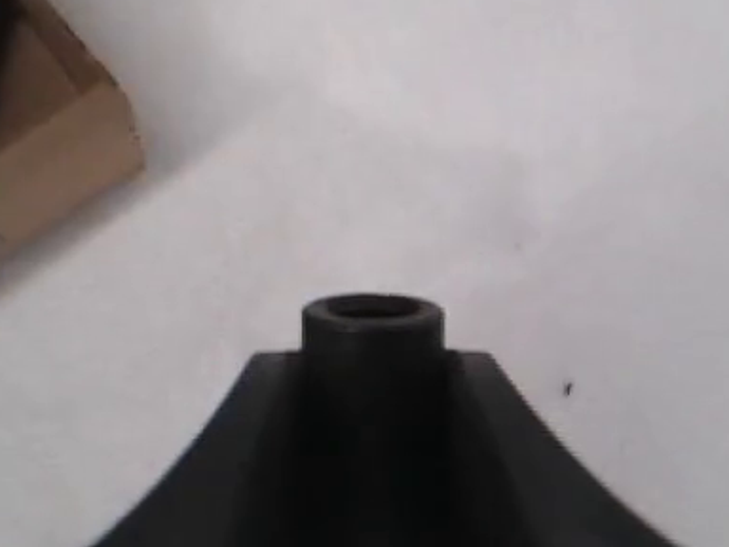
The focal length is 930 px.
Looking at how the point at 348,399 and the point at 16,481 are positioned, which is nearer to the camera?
the point at 348,399

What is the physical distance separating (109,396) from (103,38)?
3.44 inches

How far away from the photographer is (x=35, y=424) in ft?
0.711

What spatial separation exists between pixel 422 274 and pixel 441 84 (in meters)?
0.051

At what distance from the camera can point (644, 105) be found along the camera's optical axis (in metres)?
0.253

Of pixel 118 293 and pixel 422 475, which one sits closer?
pixel 422 475

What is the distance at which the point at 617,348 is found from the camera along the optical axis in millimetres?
242

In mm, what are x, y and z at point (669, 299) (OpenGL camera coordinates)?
(79, -6, -247)

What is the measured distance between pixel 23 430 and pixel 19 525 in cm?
2.0

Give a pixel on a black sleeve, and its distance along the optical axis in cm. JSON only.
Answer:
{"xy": [374, 498], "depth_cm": 10.8}

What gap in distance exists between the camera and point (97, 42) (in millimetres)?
231

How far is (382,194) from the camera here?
9.36 inches

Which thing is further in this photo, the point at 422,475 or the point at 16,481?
the point at 16,481

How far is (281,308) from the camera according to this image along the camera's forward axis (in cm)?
23.0

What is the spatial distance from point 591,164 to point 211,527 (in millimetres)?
190

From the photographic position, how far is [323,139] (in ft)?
0.777

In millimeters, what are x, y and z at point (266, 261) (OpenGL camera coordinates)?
(-24, 3, -230)

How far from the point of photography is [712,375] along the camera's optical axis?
0.245 m
